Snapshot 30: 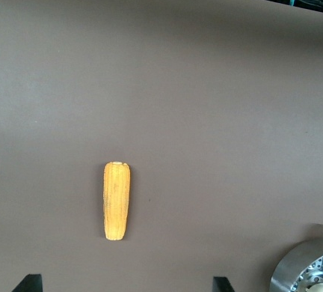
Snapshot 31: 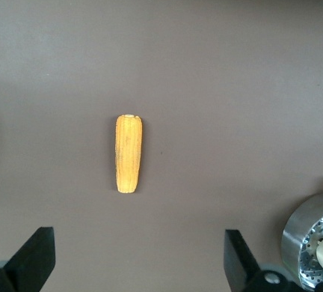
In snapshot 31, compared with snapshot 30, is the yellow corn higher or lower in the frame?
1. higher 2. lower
1
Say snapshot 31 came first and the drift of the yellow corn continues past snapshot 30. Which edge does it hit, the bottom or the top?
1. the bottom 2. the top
1
